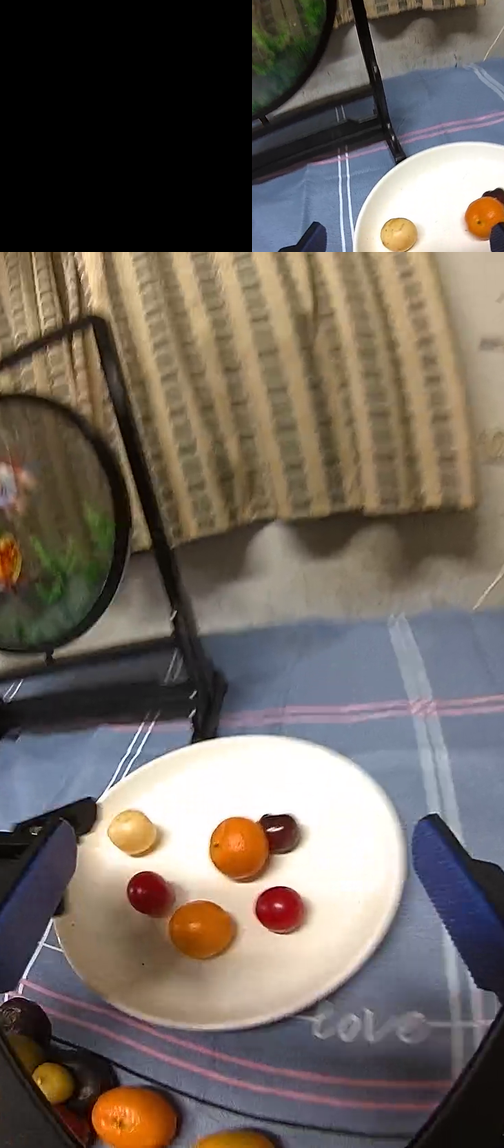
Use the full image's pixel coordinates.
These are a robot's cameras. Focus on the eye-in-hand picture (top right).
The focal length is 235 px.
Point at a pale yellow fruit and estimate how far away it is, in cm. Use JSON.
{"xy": [399, 235], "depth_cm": 23.1}
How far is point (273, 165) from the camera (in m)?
0.340
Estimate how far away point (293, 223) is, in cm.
29.1
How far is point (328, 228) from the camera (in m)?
0.284
